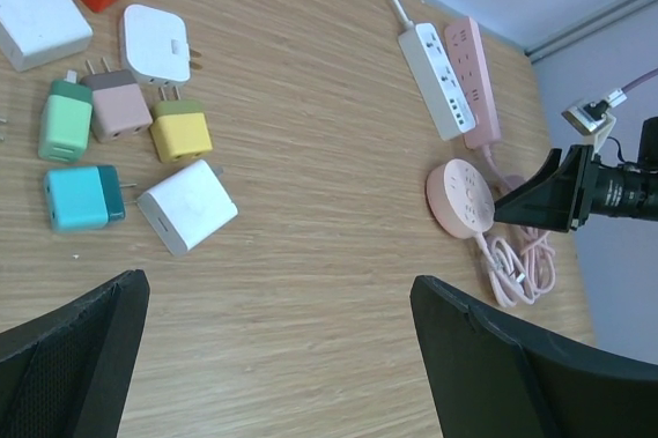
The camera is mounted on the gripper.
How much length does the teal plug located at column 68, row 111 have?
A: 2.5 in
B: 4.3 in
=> A
